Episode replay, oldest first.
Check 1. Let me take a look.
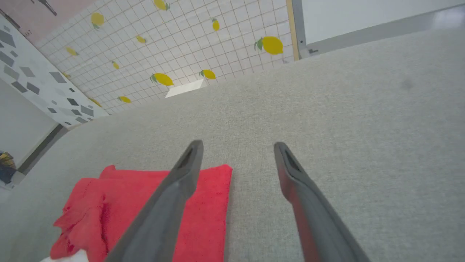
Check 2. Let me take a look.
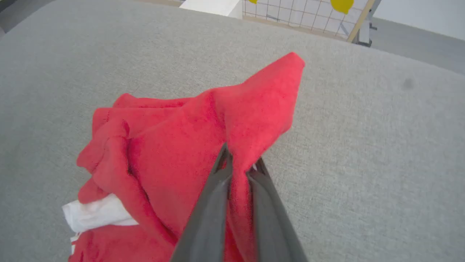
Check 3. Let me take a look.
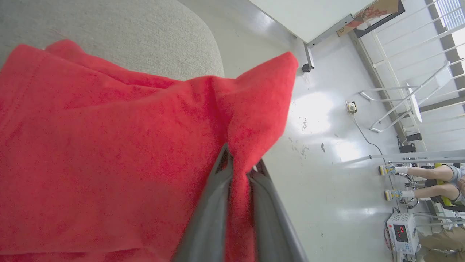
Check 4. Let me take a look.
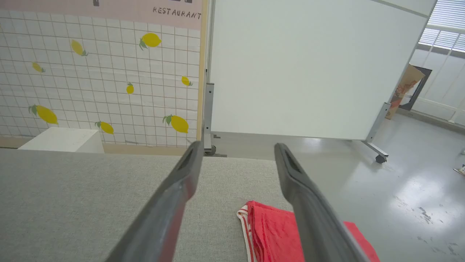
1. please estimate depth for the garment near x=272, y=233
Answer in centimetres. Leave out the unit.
24.2
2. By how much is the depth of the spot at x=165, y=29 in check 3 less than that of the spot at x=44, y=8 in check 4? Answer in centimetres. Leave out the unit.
35.6
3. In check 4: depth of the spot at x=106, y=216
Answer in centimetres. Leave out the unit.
25.1
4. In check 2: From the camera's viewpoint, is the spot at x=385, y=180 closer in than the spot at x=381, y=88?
yep
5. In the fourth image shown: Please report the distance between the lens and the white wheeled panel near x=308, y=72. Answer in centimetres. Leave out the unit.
98.4
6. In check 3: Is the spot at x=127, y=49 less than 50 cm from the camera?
yep
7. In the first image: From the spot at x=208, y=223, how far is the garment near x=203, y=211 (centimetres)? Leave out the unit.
1.2
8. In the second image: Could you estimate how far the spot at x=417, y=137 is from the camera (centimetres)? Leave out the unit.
19.6
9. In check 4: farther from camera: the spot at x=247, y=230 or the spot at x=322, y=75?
spot at x=322, y=75
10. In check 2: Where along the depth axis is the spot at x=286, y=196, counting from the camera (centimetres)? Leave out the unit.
17.4
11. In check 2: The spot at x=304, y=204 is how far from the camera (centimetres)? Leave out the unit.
17.0
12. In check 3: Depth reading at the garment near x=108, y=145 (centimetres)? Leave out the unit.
11.1
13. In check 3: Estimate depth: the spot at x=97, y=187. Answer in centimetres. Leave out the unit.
11.0
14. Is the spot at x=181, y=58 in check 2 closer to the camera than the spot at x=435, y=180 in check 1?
nope
